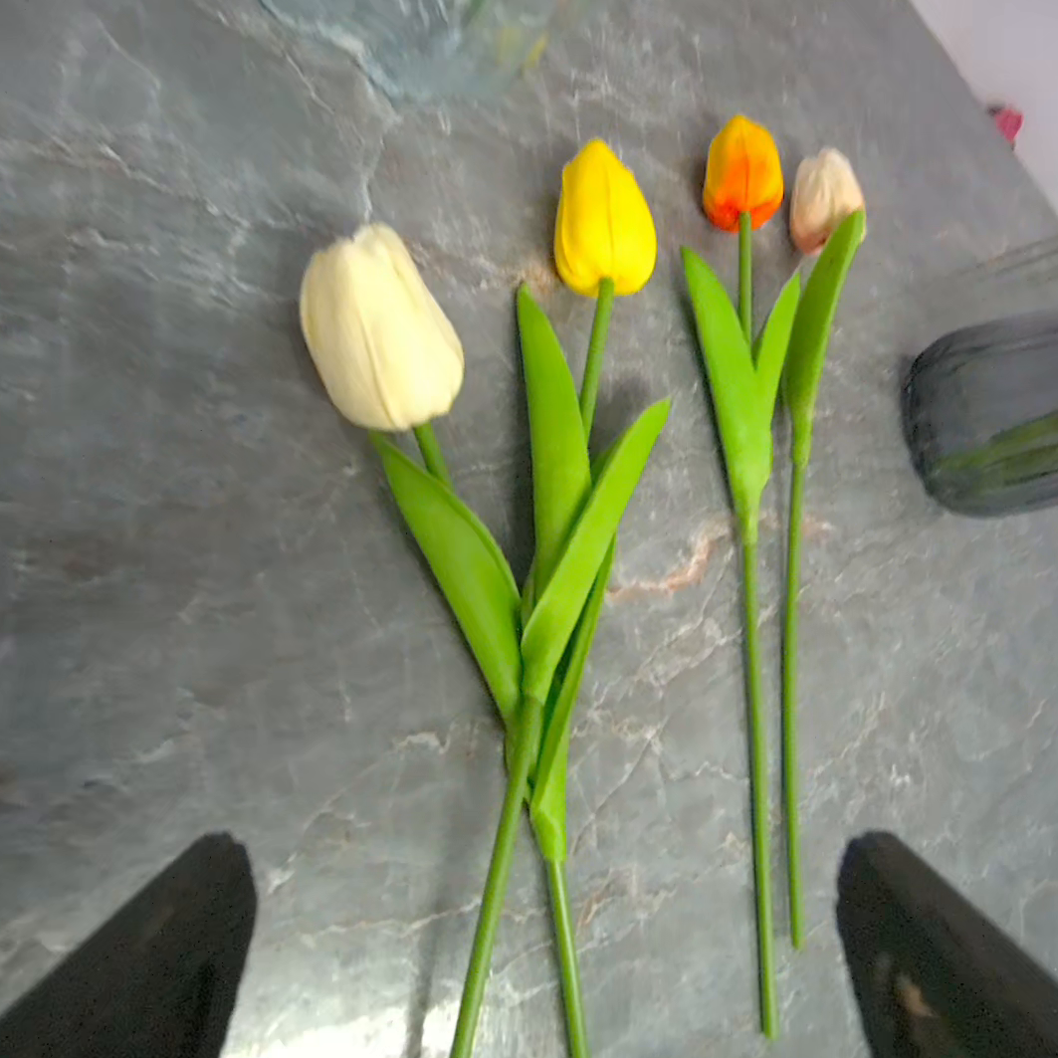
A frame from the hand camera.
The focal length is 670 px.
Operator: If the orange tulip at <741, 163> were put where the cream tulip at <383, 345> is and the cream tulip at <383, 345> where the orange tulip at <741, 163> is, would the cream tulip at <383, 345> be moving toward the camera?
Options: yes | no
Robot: no
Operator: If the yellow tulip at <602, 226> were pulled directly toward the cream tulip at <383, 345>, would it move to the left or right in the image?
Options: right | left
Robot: left
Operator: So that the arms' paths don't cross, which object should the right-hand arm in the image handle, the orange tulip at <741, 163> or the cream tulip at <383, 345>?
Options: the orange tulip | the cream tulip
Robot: the orange tulip
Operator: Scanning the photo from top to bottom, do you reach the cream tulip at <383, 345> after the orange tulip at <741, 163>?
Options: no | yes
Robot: yes
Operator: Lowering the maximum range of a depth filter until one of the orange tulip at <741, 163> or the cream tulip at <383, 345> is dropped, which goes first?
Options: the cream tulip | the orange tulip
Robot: the orange tulip
